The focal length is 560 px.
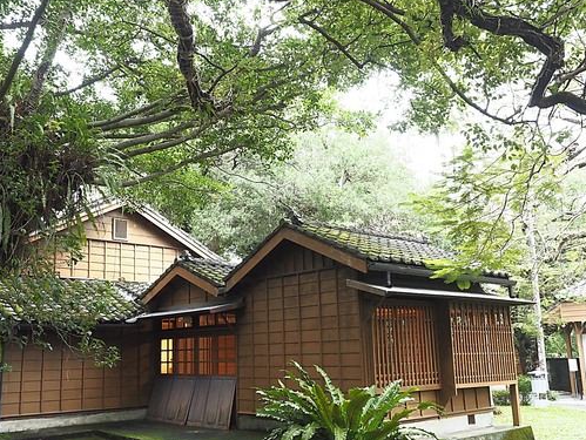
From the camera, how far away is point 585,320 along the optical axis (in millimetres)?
20562

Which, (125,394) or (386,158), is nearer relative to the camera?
(125,394)

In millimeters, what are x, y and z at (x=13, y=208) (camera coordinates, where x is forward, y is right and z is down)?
(6416, -3294, -140)

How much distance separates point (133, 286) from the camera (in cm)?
1454

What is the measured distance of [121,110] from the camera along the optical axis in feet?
33.5

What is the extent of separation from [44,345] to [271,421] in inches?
189

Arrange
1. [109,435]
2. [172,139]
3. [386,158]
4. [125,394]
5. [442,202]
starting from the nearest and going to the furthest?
[442,202] → [172,139] → [109,435] → [125,394] → [386,158]

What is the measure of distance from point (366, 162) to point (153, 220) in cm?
1103

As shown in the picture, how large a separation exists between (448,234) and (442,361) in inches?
117

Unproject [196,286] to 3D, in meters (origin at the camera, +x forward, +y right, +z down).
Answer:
(12.34, -2.13, 1.48)

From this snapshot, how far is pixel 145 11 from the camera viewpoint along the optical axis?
8.83 metres

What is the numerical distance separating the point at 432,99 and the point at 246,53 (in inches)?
120

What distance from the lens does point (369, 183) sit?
23139 mm

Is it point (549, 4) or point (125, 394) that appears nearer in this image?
point (549, 4)

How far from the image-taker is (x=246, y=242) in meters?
22.3

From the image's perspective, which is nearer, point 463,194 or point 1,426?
point 463,194

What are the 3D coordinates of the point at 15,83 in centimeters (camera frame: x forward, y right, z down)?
(673, -341, -168)

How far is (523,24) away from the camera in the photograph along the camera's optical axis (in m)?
5.77

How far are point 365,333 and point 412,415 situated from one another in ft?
5.36

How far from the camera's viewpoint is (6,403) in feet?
37.9

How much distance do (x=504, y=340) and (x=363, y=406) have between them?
5.16 metres

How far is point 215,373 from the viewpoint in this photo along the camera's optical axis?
38.6ft

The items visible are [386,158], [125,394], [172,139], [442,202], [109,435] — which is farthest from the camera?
[386,158]
